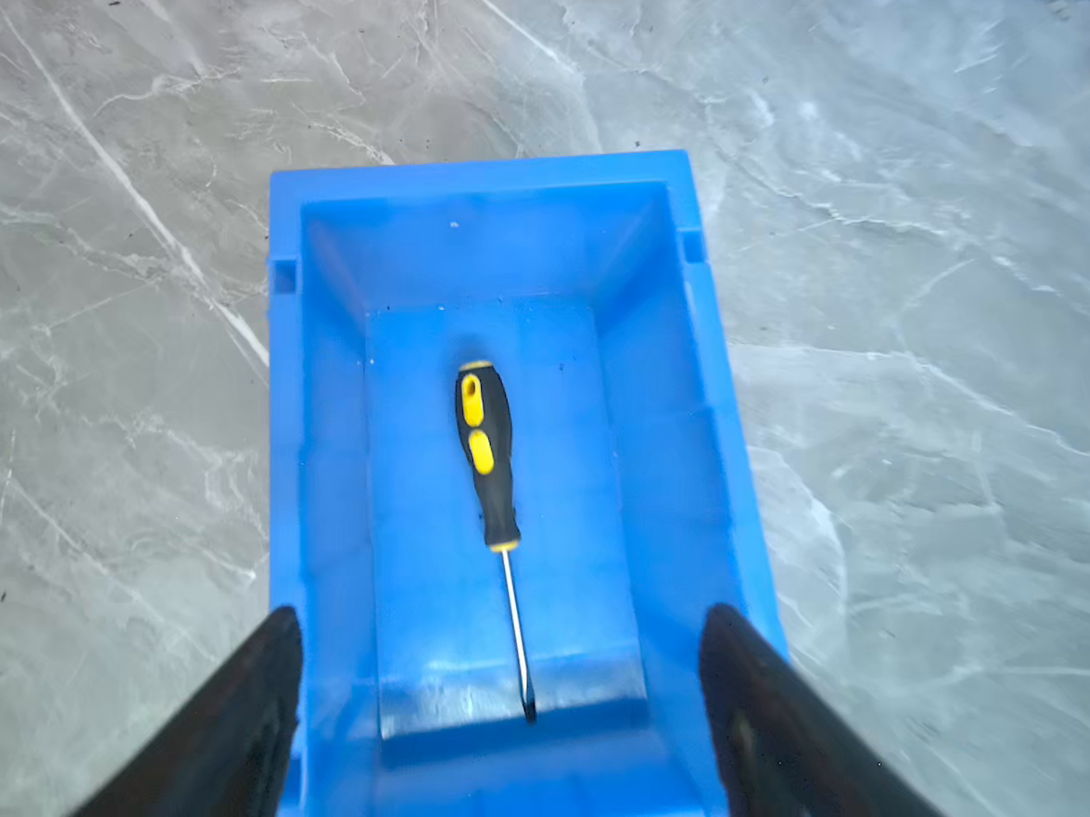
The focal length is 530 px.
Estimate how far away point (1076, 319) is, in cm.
32.4
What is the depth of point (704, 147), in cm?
33.1
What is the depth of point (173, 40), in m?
0.318
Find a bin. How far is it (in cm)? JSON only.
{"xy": [536, 267], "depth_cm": 25.9}
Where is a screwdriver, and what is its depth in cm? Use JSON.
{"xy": [483, 415], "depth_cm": 25.3}
